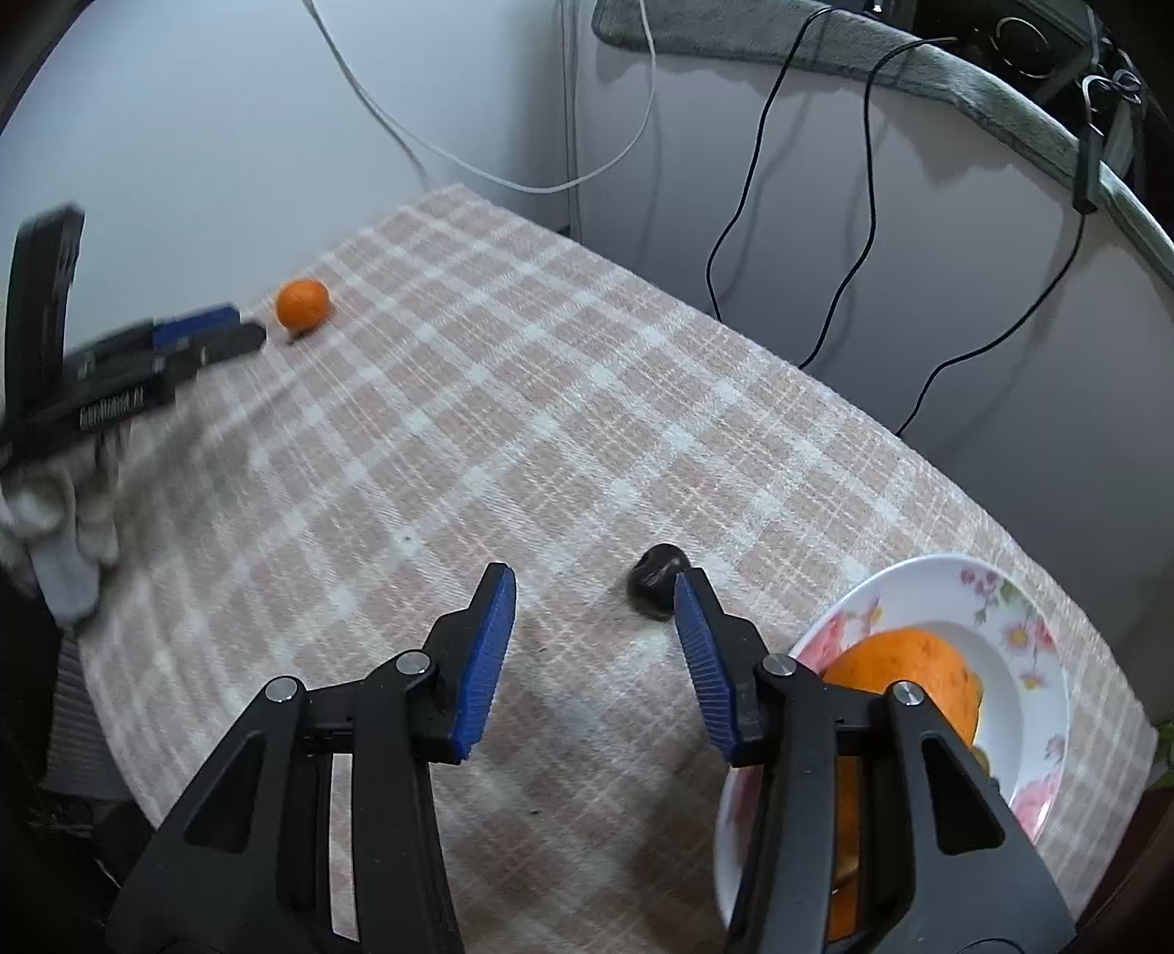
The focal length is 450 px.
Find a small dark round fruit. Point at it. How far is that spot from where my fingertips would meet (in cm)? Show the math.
Where the fingertips would meet: at (594, 588), depth ≈ 12.9 cm
Small dark round fruit: at (654, 577), depth ≈ 15.1 cm
Forward = object depth - fingertip depth = 15.1 - 12.9 = 2.2 cm
Right of the fingertips ≈ 2.1 cm
Down from the fingertips ≈ 0.3 cm
Straight-line distance = √(forward² + right² + down²) = √(2.2² + 2.1² + 0.3²) = 3.1 cm
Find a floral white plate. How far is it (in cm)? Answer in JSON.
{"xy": [955, 597], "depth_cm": 13.2}
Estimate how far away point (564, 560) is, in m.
0.173
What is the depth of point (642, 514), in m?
0.183
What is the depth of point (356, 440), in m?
0.203
